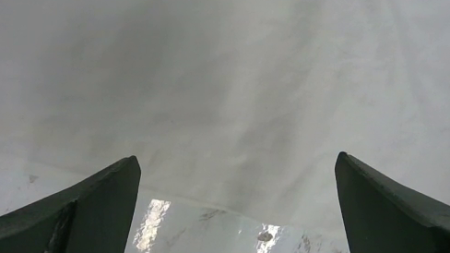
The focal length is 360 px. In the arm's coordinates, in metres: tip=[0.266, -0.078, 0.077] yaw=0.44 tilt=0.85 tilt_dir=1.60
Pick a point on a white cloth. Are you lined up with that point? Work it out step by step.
White cloth: pixel (229, 41)
Where the gripper would land if lowered vertically: (188, 140)
Gap right in the picture ~ 0.025 m
Gap up in the picture ~ 0.058 m
Picture right, in the arm's axes = (cos(yaw), sin(yaw)) = (cos(0.44), sin(0.44)) = (0.905, 0.426)
Picture up, in the arm's axes = (-sin(yaw), cos(yaw)) = (-0.426, 0.905)
Move = gap right * picture right + gap up * picture up = 0.025 * (0.905, 0.426) + 0.058 * (-0.426, 0.905) = (-0.002, 0.063) m
Target = tip + move = (0.266, -0.078) + (-0.002, 0.063) = (0.264, -0.015) m
Length of the move = sqrt((-0.002)**2 + 0.063**2) = 0.063 m
Lined up (within 0.02 m)? 0.063 >= 0.02, so no
